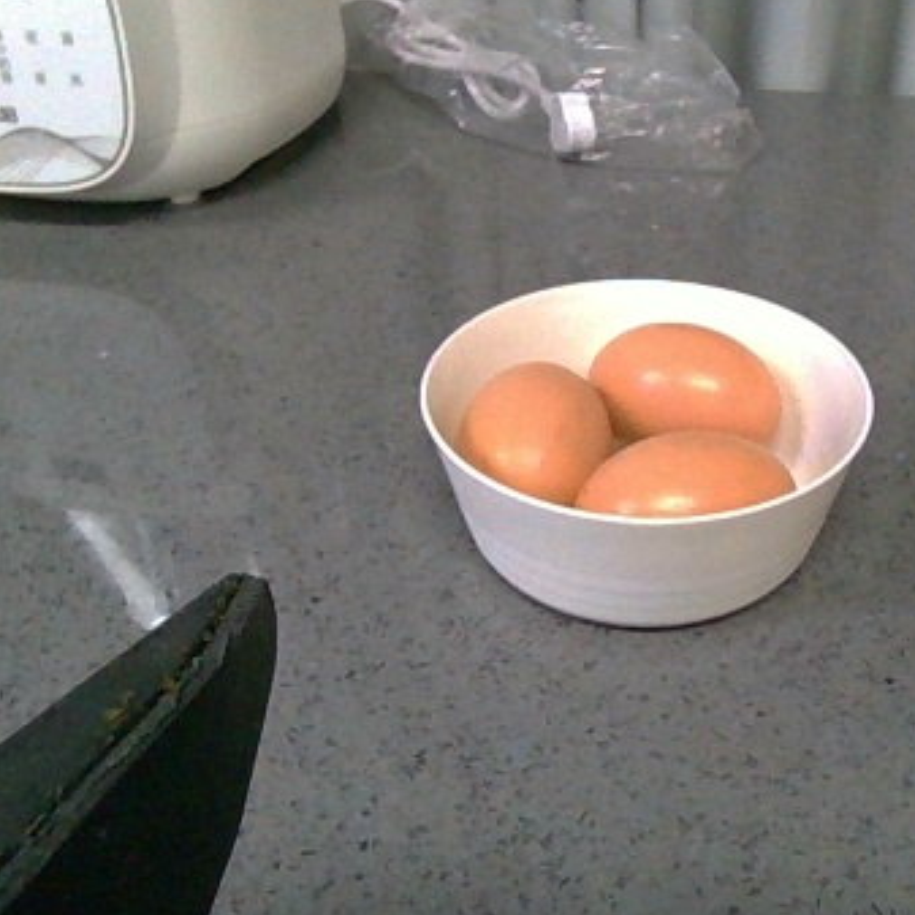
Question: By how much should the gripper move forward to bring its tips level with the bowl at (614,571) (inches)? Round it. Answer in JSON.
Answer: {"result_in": 5}

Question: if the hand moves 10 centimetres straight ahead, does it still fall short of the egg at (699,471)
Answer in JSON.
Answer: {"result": true}

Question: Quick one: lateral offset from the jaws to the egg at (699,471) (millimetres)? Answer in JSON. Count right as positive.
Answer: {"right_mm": 13}

